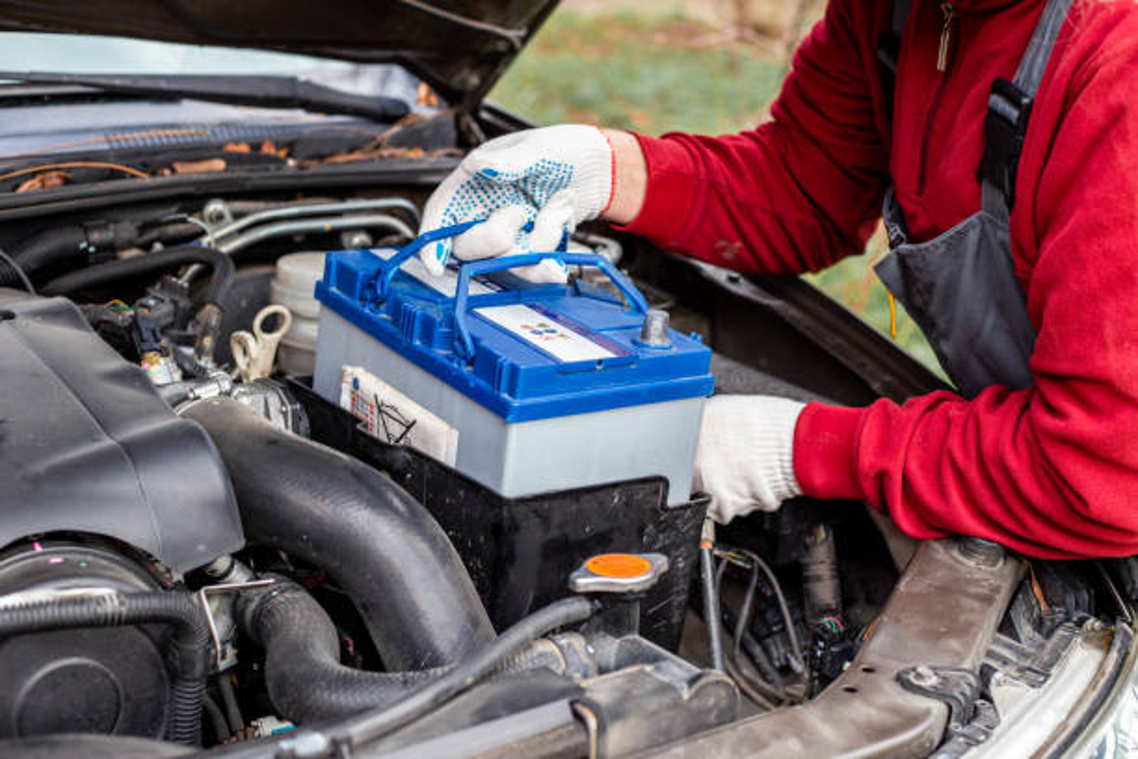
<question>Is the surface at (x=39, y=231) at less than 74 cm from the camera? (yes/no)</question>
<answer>no</answer>
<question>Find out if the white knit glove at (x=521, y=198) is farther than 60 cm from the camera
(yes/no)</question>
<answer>yes</answer>
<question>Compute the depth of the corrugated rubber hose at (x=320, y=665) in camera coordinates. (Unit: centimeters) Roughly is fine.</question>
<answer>99 cm</answer>
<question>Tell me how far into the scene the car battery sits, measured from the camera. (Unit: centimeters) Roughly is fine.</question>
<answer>104 cm</answer>
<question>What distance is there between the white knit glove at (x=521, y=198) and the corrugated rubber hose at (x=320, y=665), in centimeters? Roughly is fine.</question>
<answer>51 cm</answer>
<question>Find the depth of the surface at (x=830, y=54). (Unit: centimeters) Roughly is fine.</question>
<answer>153 cm</answer>
